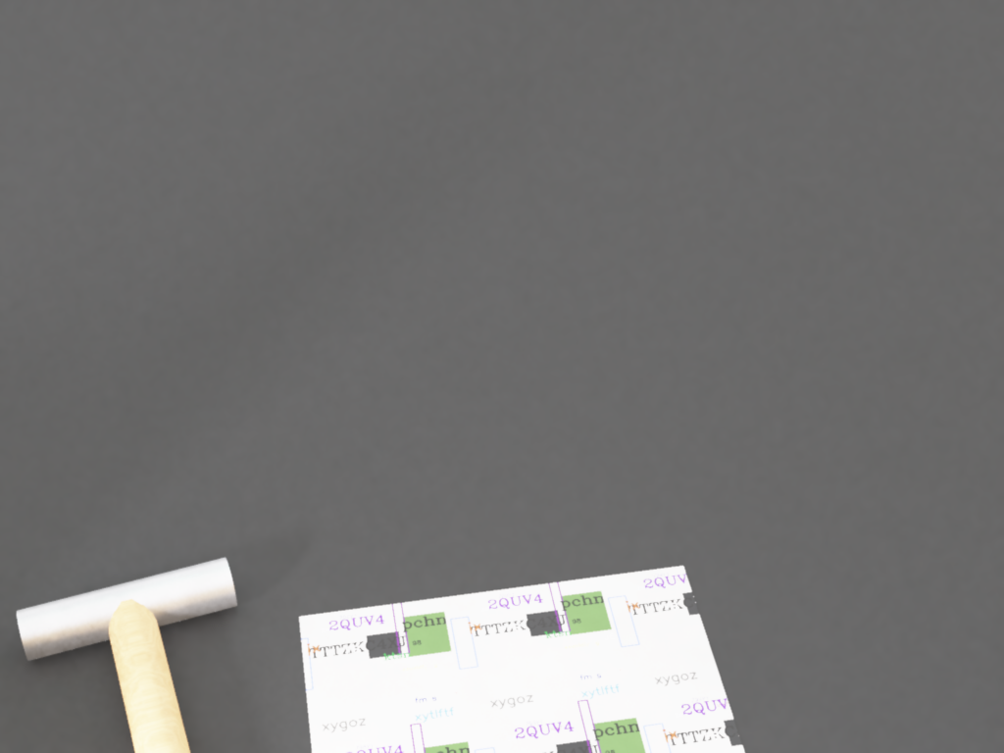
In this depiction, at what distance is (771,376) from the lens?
1.041 meters

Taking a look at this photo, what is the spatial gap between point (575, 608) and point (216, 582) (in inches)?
7.49

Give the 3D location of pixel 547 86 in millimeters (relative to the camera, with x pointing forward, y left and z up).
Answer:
(1295, -35, 222)

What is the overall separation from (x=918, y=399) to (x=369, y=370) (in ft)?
1.102

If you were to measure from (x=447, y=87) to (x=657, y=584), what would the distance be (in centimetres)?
52.1

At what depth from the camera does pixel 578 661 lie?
0.877 meters

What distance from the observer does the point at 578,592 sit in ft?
2.992

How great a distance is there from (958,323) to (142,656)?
0.552 meters

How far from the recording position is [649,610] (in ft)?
2.959

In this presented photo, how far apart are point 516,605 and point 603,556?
60 millimetres

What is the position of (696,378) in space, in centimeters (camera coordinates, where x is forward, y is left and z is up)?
(104.1, -12.0, -0.2)

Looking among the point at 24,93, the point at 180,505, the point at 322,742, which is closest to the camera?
the point at 322,742

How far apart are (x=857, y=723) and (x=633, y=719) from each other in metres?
0.112

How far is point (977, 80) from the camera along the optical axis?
1294mm

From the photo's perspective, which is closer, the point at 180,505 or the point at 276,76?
the point at 180,505

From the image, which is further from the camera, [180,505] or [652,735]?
[180,505]

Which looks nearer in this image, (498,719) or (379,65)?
(498,719)

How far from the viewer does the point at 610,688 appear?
86.3 centimetres

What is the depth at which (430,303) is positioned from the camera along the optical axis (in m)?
1.099

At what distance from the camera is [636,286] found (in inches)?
43.69

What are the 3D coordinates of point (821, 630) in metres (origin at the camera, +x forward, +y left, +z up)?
(0.890, -0.168, -0.134)

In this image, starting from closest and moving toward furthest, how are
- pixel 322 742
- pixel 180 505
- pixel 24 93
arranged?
1. pixel 322 742
2. pixel 180 505
3. pixel 24 93

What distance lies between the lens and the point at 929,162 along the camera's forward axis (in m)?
1.213
